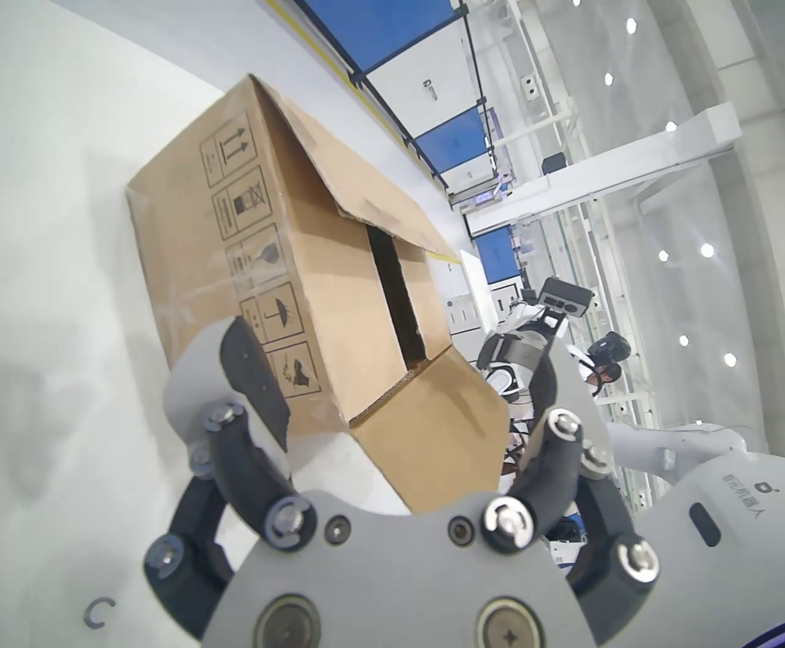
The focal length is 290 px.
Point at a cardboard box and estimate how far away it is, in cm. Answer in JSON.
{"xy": [257, 215], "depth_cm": 18.9}
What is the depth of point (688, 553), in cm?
31.2
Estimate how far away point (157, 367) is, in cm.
23.2
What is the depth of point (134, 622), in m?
0.171
